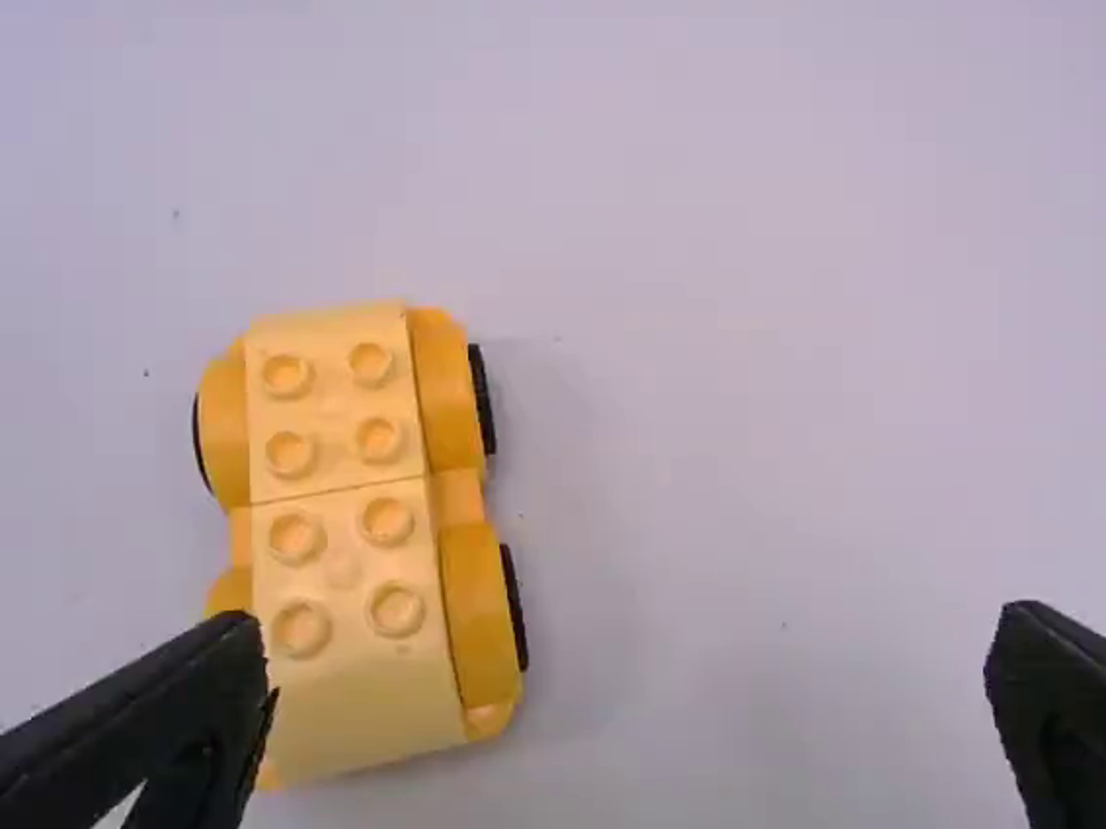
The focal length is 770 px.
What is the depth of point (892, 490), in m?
0.199
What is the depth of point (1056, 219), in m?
0.246
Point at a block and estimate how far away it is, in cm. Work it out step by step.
Location: (348, 609)
Opposite edges: (328, 495), (370, 764)
Size in the image = √((370 − 328)² + (764 − 495)²) = 272 px
Physical size ≈ 4.9 cm
Depth = focal length × physical size / size in the image = 770 × 4.9 / 272 = 13.9 cm
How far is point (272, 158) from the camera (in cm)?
22.0
